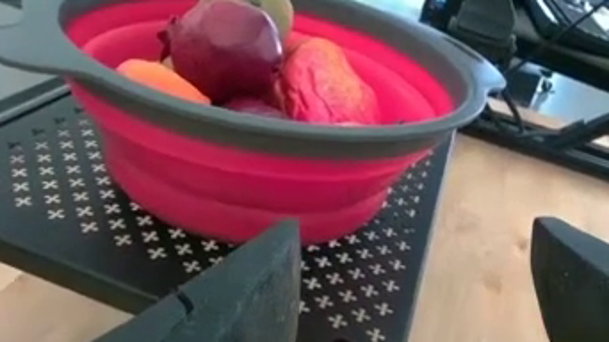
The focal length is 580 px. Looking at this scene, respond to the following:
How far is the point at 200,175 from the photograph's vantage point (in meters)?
0.21

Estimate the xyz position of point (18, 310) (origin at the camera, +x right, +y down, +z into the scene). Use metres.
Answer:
(-0.176, 0.086, 0.381)

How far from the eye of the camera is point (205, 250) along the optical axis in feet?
0.83

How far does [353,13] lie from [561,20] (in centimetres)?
83.2

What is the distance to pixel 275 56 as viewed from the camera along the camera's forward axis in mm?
243

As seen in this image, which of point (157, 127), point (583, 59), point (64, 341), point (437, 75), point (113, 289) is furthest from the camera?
point (583, 59)

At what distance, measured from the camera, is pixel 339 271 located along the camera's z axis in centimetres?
25.5

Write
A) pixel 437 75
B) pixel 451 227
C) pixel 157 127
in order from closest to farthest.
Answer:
pixel 157 127, pixel 437 75, pixel 451 227

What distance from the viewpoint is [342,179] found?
8.46 inches

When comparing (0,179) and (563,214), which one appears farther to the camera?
(563,214)

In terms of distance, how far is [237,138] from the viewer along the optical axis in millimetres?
190

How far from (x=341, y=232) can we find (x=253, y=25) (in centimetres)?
9.7

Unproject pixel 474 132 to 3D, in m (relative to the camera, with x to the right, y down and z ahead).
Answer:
(0.225, -0.051, 0.744)

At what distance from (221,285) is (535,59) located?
3.509 ft

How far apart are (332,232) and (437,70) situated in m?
0.11

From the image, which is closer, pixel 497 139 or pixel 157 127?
pixel 157 127

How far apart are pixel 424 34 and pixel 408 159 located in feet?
0.38

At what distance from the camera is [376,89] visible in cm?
32.5

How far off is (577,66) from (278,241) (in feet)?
3.45

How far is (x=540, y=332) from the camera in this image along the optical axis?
0.45 meters

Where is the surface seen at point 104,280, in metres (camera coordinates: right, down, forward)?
(-0.075, 0.041, 0.228)

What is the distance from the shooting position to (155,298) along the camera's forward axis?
0.22 metres

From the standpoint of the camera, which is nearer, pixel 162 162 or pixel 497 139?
pixel 162 162
